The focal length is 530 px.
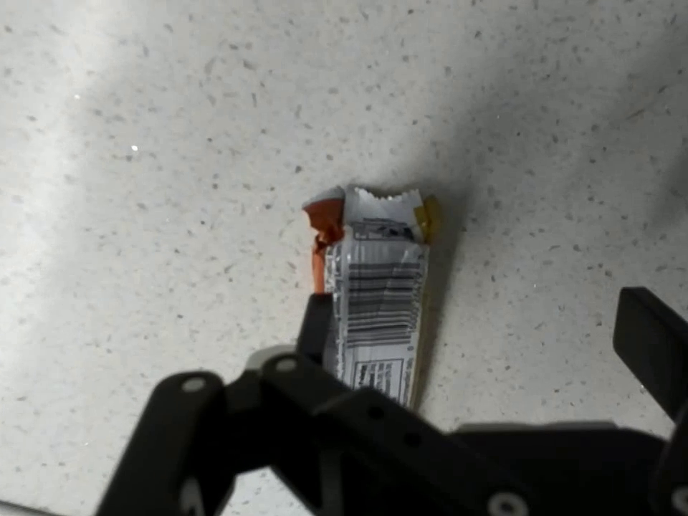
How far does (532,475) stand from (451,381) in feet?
0.442

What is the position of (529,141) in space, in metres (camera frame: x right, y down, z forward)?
(0.064, -0.040, 0.177)

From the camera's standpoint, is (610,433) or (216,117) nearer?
(610,433)

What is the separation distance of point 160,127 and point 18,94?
1.69 inches

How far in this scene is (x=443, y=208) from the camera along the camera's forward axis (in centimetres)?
18.6

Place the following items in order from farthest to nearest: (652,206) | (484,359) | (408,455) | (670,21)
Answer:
(484,359), (652,206), (670,21), (408,455)

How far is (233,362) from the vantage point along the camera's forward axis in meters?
0.211

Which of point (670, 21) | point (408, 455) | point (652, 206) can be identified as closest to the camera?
point (408, 455)

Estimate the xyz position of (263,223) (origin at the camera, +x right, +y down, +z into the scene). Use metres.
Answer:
(-0.028, -0.012, 0.188)

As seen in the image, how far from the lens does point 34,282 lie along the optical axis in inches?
7.76

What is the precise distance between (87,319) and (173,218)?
54 millimetres

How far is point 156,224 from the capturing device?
188mm

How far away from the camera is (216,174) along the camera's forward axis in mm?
181

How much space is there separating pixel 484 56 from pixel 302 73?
0.058m

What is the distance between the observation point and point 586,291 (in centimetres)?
20.1

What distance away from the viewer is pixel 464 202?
7.29 inches

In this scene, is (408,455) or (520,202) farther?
(520,202)

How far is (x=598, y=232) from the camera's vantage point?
0.626 feet

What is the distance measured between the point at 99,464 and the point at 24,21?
6.82 inches

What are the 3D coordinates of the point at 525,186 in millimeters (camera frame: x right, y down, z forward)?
(65, -25, 183)

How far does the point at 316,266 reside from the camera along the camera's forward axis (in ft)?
0.622

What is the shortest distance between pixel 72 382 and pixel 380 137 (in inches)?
6.07
